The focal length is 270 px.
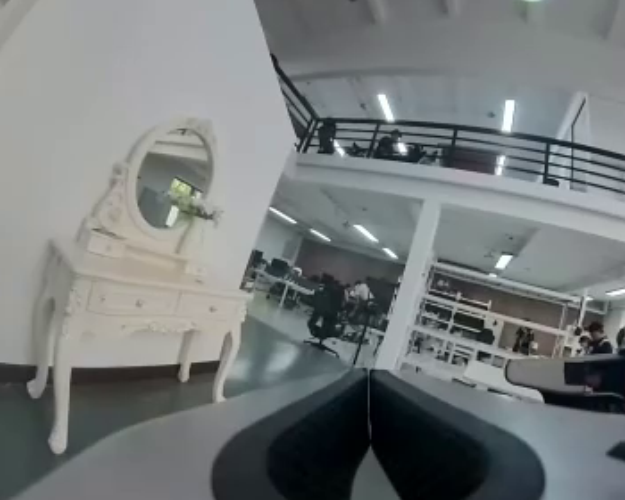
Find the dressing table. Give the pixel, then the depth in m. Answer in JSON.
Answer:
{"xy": [136, 299], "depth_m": 1.033}

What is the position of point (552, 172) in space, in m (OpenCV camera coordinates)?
(3.021, -1.013, 2.525)

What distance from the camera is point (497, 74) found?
309.7 centimetres

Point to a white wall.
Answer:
[66,140]

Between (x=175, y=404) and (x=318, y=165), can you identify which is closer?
(x=175, y=404)

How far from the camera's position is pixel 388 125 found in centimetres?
375.9

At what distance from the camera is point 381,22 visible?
11.823ft

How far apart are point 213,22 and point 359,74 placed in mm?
3751

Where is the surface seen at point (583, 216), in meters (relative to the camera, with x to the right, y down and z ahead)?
(2.924, -0.361, 2.038)

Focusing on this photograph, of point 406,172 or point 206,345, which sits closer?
point 206,345

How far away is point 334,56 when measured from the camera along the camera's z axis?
14.030 ft

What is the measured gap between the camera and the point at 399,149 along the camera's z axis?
3680mm

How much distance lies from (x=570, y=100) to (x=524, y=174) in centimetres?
210.6

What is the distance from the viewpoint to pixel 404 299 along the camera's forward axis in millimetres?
2992

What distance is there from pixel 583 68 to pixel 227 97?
16.225 ft

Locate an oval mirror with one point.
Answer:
(170,179)

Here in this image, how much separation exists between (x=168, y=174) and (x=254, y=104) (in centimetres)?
75.2

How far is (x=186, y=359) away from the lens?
1.73m

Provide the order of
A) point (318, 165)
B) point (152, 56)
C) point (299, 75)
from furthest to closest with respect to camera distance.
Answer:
point (299, 75), point (318, 165), point (152, 56)

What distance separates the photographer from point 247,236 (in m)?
2.04
